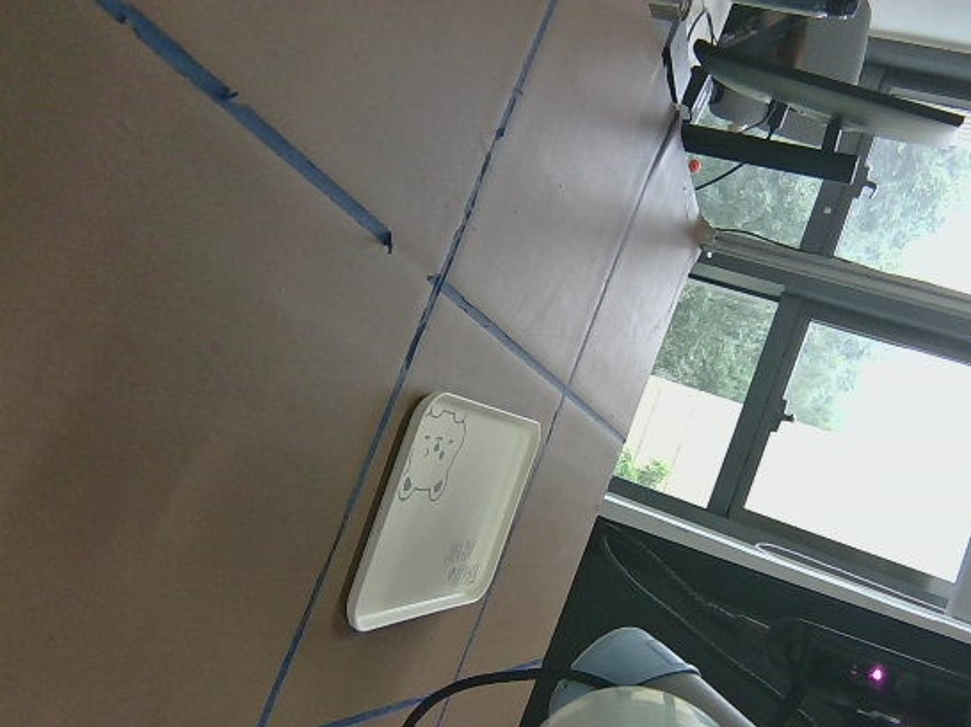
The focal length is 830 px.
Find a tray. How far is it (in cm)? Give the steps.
Position in the image: (459, 471)
Edges: (408, 619), (484, 406)
Apparent span = sqrt((484 - 408)^2 + (619 - 406)^2) = 226 px
Physical span ≈ 22.4 cm
Distance from the camera = focal length * physical span / apparent span = 830 * 22.4 / 226 = 82.3 cm
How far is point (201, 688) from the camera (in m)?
0.555
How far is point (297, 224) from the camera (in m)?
0.496
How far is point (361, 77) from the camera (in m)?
0.508
